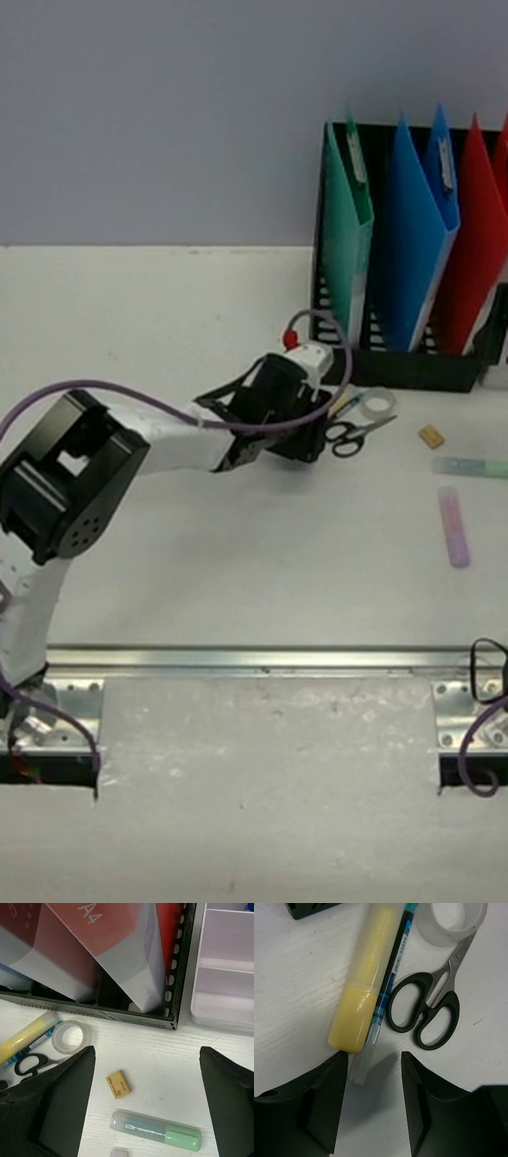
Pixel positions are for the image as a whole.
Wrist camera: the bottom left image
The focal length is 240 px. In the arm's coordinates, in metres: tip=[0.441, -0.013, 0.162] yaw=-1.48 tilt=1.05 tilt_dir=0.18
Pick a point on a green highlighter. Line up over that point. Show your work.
Green highlighter: at (156, 1130)
Where the gripper would land: (167, 1057)
Error right in the image ≈ -0.015 m
Error up in the image ≈ -0.089 m
Image right, in the arm's axes = (cos(yaw), sin(yaw)) = (cos(-1.48), sin(-1.48)) = (0.091, -0.996)
Image up, in the arm's axes = (-sin(yaw), cos(yaw)) = (0.996, 0.091)
Move = error right · image right + error up · image up = -0.015 · (0.091, -0.996) + (-0.089) · (0.996, 0.091) = (-0.090, 0.007) m
Goal = tip + move = (0.441, -0.013) + (-0.090, 0.007) = (0.351, -0.006) m
Length of the move = √((-0.090)² + 0.007²) = 0.090 m
Lined up to begin with (within 0.02 m)? 0.090 ≥ 0.02, so no
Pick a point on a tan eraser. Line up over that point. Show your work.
Tan eraser: at (118, 1084)
Where the gripper would land: (167, 1057)
Error right in the image ≈ -0.064 m
Error up in the image ≈ -0.033 m
Image right, in the arm's axes = (cos(yaw), sin(yaw)) = (cos(-1.48), sin(-1.48)) = (0.091, -0.996)
Image up, in the arm's axes = (-sin(yaw), cos(yaw)) = (0.996, 0.091)
Move = error right · image right + error up · image up = -0.064 · (0.091, -0.996) + (-0.033) · (0.996, 0.091) = (-0.039, 0.061) m
Goal = tip + move = (0.441, -0.013) + (-0.039, 0.061) = (0.402, 0.048) m
Length of the move = √((-0.039)² + 0.061²) = 0.072 m
Lined up to begin with (within 0.02 m)? 0.072 ≥ 0.02, so no
